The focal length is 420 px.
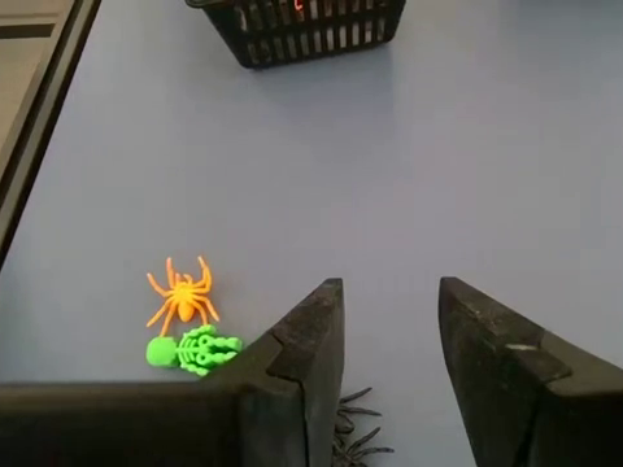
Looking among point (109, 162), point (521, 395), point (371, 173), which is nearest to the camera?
point (521, 395)

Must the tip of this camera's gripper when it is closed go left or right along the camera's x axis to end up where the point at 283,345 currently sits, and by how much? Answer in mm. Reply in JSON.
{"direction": "left", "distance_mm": 25}

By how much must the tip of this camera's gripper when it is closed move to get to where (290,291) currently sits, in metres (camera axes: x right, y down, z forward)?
(-0.029, 0.006, 0.073)

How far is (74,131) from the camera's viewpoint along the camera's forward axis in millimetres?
237

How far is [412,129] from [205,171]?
0.347ft

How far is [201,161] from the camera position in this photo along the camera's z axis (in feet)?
0.71

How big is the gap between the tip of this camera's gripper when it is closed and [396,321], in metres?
0.07

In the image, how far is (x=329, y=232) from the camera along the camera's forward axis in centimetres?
19.1

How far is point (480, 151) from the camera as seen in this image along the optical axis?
199mm

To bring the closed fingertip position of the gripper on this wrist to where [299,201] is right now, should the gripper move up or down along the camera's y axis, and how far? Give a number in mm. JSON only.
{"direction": "up", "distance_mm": 33}

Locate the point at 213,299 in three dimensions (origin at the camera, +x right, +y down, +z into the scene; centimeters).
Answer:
(-4.1, 2.8, 18.3)

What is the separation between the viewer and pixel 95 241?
0.20 meters

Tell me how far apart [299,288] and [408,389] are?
2.35 inches

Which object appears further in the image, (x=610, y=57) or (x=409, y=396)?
(x=610, y=57)

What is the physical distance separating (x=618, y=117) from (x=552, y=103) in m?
0.03

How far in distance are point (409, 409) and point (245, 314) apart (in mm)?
75

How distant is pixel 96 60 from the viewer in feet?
0.86

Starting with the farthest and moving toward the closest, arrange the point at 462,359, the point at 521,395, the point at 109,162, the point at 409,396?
1. the point at 109,162
2. the point at 409,396
3. the point at 462,359
4. the point at 521,395

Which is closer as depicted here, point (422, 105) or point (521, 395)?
point (521, 395)

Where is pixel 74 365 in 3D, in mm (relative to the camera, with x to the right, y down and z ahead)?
(-95, 53, 178)

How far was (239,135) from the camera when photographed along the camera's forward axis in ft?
0.73

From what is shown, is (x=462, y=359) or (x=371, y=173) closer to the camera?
(x=462, y=359)

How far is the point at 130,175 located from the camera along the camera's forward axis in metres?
0.22

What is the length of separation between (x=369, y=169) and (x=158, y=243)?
0.10 m

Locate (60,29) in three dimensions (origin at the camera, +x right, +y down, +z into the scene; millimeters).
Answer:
(-156, -128, 275)

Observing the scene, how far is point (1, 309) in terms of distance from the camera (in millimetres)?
195

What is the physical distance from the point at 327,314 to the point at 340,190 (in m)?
0.12
